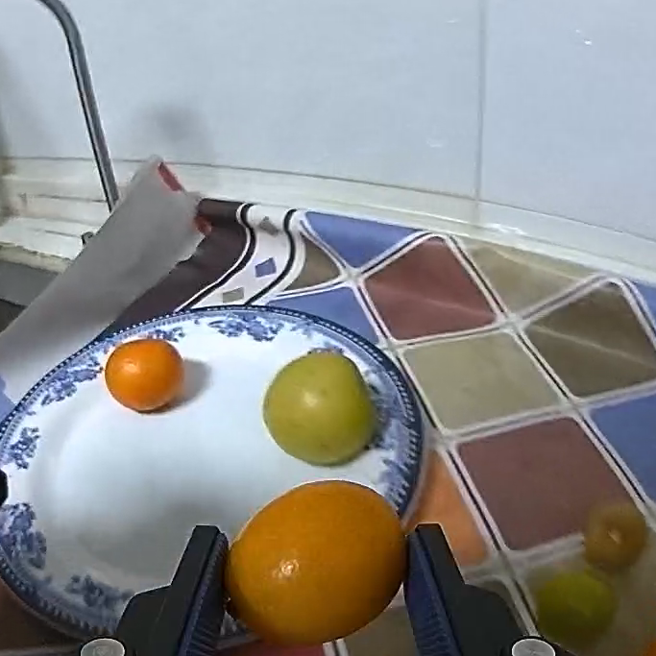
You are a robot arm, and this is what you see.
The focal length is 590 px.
### If someone viewed this photo upside down, would the orange fruit @ <315, 563> look lower than the large yellow-green fruit @ <320, 416> to them?
no

### Dragging both straight at the camera, does the large yellow-green fruit @ <320, 416> reach it after the orange fruit @ <315, 563>?
yes

### If the photo were rotated a quarter turn counterclockwise, would the blue-and-white plate @ <112, 485> end up nearer the bottom or top?
bottom

### Would a camera move just long enough to touch the large yellow-green fruit @ <320, 416> be too short to touch the orange fruit @ <315, 563>?
no

